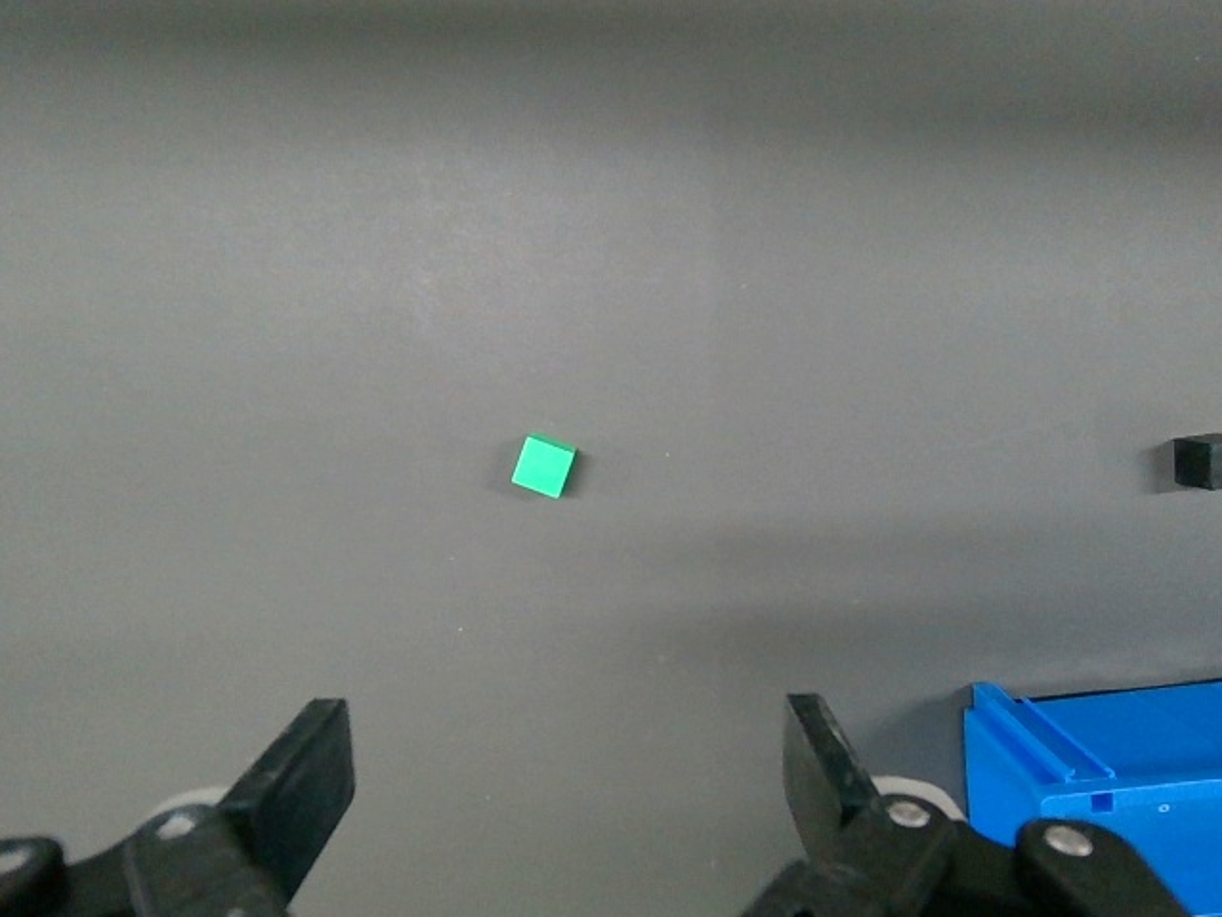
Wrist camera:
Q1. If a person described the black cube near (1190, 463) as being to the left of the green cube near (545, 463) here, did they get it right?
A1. no

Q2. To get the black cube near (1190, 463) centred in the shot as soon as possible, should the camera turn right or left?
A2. right

